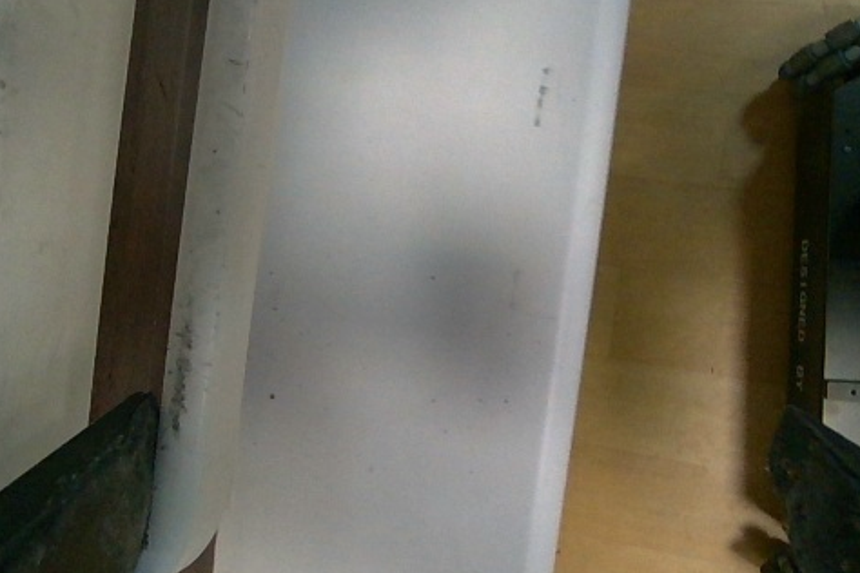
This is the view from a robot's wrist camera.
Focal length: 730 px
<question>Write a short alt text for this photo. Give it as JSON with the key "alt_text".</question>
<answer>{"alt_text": "Close view from above of a long, pale surface with raised edges and a few dark marks, with dark gripper jaws at the lower corners"}</answer>
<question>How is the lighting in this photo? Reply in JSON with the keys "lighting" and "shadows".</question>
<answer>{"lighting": "uneven and rather dim, brighter towards the top of the white surface", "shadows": "a soft, dark shadow near the middle of the white surface"}</answer>
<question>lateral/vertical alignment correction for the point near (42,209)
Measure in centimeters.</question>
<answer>5.9 cm left, 2.7 cm up</answer>
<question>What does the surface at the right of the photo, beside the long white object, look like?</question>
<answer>Yellowish-brown wood</answer>
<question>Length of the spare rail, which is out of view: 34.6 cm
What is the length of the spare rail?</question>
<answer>34.6 cm</answer>
